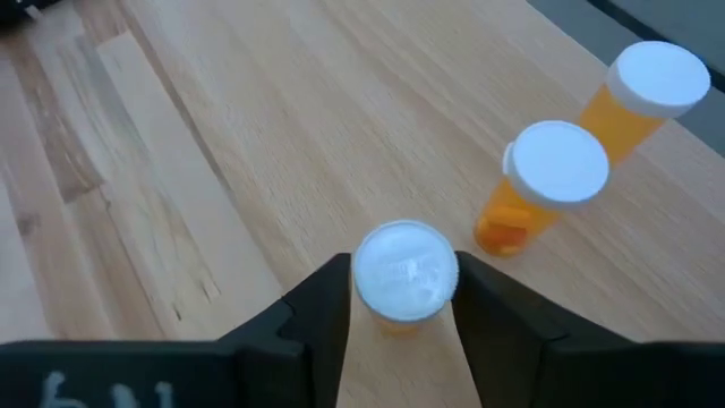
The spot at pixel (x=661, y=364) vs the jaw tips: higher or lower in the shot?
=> Lower
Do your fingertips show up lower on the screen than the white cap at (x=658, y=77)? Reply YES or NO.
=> YES
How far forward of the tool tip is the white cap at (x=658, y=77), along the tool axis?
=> Roughly 2.2 cm
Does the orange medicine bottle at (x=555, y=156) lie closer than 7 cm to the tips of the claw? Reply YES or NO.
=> YES
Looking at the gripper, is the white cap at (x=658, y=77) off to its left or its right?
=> Right
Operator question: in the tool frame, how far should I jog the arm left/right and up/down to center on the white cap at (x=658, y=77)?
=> 7.9 cm right, 5.3 cm up
